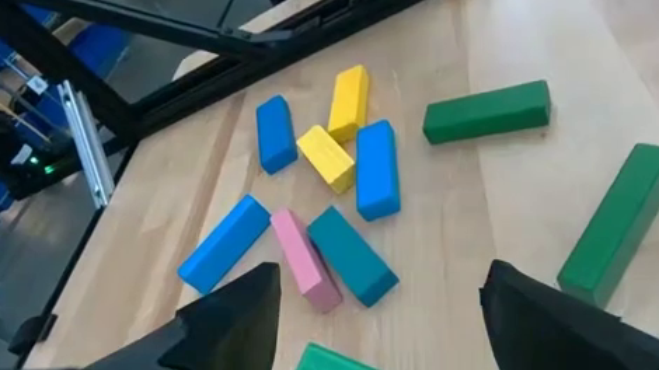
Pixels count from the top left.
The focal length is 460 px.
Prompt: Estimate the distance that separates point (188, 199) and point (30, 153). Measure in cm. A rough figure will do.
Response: Around 43 cm

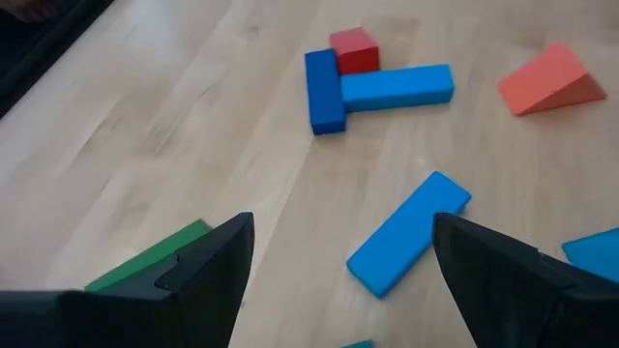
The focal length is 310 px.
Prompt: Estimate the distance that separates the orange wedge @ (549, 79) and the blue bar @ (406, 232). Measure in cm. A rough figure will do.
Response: Around 14 cm

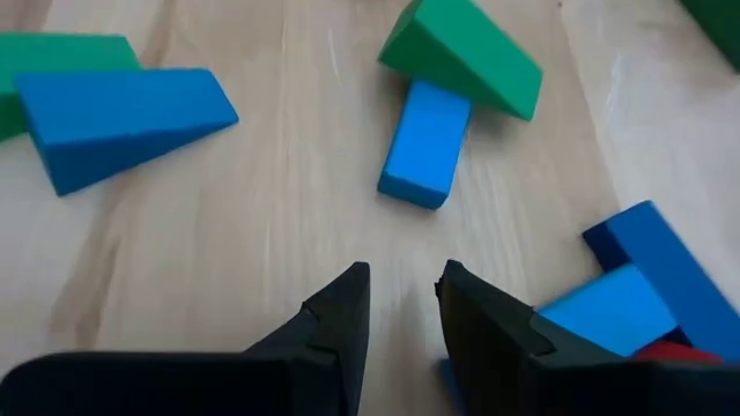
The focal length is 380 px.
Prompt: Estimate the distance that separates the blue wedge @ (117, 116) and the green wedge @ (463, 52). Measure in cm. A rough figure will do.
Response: Around 12 cm

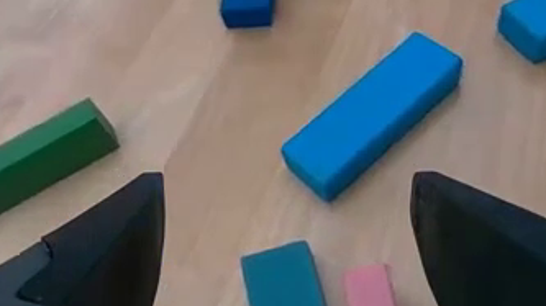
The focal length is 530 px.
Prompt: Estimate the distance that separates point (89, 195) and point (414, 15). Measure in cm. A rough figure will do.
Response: Around 17 cm

